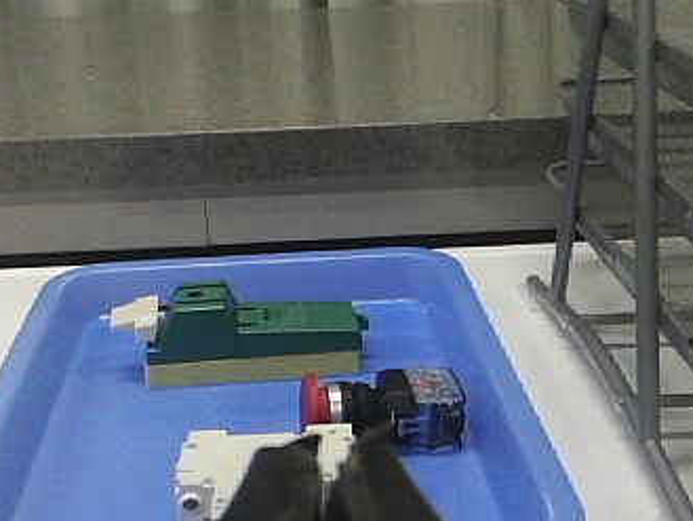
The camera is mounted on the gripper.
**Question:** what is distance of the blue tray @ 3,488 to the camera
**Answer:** Approx. 0.456 m

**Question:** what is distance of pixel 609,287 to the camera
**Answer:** Approx. 0.657 m

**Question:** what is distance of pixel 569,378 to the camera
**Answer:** Approx. 0.569 m

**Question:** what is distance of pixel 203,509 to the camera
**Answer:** Approx. 0.414 m

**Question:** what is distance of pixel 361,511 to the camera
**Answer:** Approx. 0.099 m

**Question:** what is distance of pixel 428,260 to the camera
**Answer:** Approx. 0.656 m

